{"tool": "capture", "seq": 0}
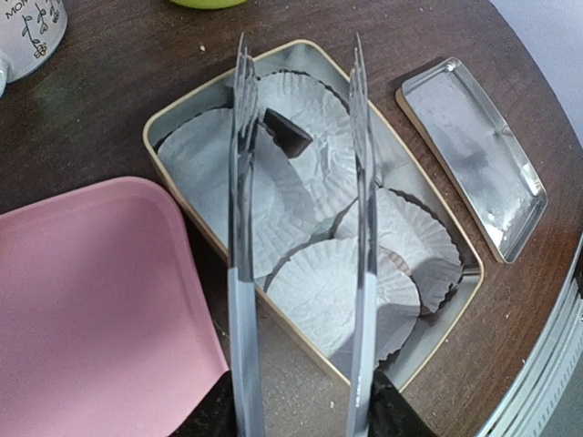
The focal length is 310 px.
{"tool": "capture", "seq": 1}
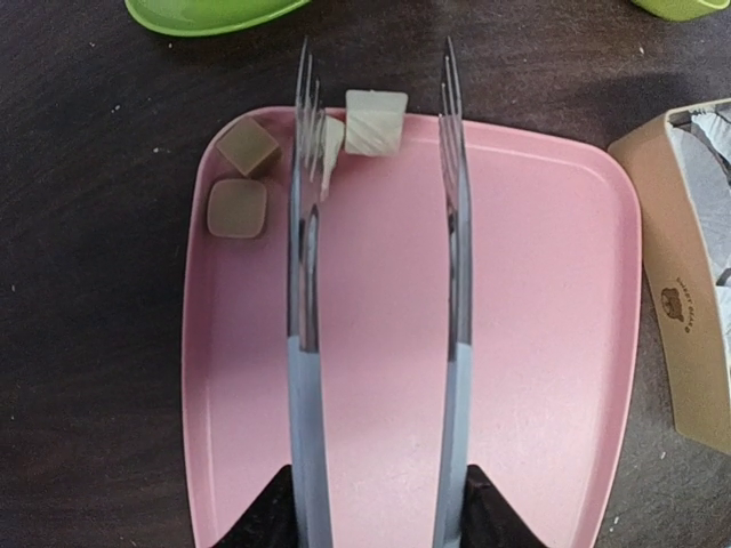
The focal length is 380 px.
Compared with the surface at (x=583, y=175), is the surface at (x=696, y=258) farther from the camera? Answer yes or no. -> No.
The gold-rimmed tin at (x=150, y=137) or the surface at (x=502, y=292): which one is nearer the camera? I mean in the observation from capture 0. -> That would be the gold-rimmed tin at (x=150, y=137).
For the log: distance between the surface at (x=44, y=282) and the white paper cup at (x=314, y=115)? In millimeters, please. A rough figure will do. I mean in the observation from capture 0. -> Roughly 202mm in a straight line.
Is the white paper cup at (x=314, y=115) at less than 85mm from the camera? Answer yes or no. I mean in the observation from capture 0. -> No.
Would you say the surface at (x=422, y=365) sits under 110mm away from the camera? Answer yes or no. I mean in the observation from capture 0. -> No.
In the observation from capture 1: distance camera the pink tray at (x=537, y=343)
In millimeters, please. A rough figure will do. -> It's 176mm away.
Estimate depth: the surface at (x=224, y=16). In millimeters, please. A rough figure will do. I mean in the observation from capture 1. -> I'd say 167mm.
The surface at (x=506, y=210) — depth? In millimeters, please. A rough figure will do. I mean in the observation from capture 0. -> About 258mm.
